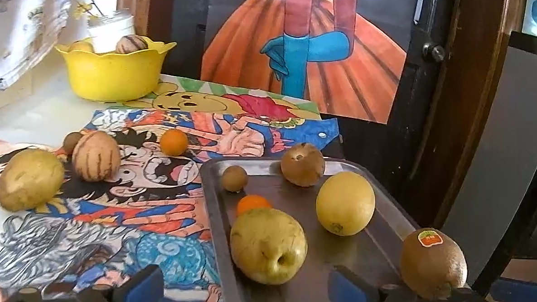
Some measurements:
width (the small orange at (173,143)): 35 millimetres.
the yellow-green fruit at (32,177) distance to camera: 247 millimetres.
